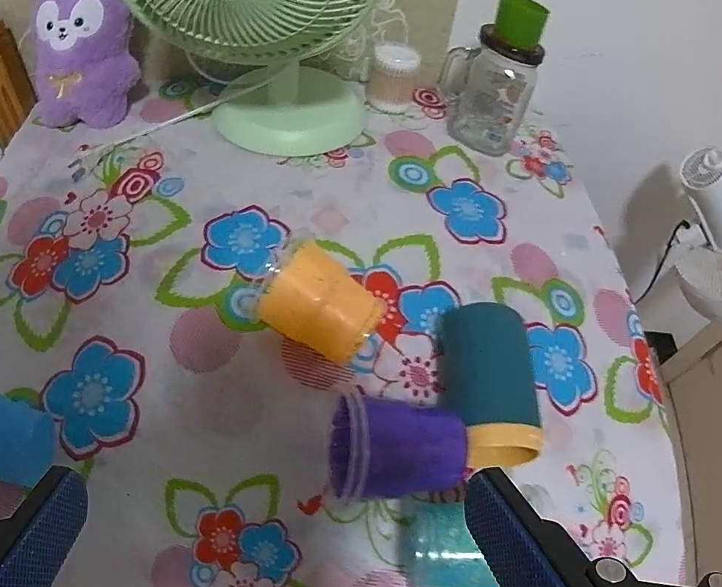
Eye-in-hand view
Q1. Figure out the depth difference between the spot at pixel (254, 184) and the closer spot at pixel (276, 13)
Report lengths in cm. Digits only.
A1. 13.4

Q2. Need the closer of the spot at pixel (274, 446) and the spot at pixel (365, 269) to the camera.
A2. spot at pixel (274, 446)

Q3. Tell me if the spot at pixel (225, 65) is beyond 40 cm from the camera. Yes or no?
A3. yes

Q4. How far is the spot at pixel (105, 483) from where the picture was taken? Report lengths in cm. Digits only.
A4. 25.4

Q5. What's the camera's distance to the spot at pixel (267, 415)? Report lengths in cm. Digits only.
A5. 30.3

